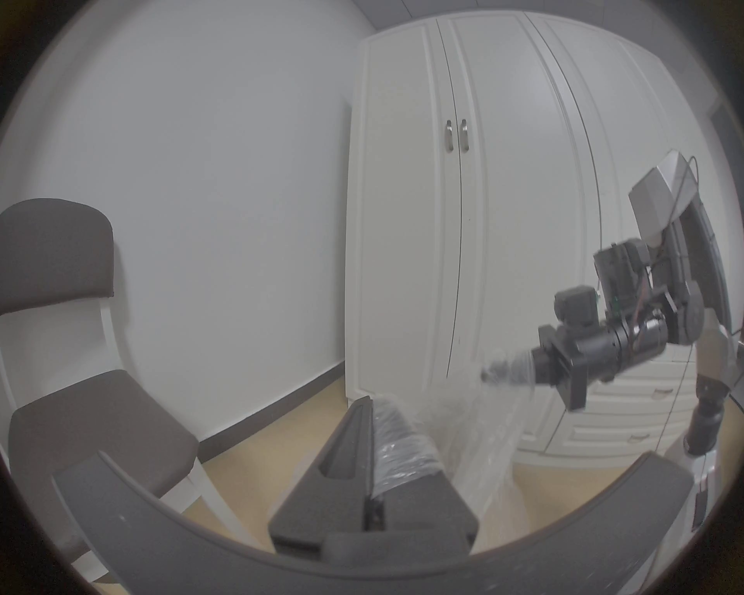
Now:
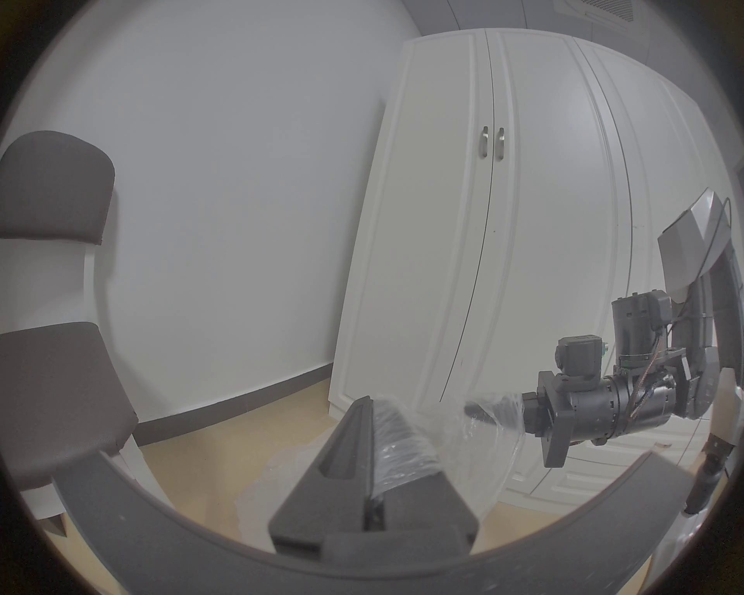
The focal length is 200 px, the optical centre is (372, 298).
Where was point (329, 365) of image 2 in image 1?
[341, 364]
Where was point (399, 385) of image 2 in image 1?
[407, 371]
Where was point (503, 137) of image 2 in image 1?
[466, 127]
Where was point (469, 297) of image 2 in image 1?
[456, 283]
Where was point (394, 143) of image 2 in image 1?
[365, 149]
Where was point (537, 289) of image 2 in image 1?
[516, 267]
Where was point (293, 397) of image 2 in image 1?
[313, 400]
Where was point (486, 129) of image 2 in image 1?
[449, 122]
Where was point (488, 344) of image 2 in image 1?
[479, 322]
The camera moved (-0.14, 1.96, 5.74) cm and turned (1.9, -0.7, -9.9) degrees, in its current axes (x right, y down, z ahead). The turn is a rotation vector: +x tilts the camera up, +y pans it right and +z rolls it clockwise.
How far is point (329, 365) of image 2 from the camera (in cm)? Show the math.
In image 1: (341, 364)
Lens distortion: small
Corrected for the turn = (341, 364) rotated by (-1.9, 0.7, 9.9) degrees = (332, 365)
Disparity in x = 332 - 329 = 3 px, too small to triangulate
Depth by eye ≈ 103.3 cm
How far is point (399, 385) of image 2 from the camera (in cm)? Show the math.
In image 1: (407, 371)
Lens distortion: small
Corrected for the turn = (407, 371) rotated by (-1.9, 0.7, 9.9) degrees = (396, 384)
Disparity in x = 396 - 399 = -3 px, too small to triangulate
Depth by eye ≈ 58.2 cm
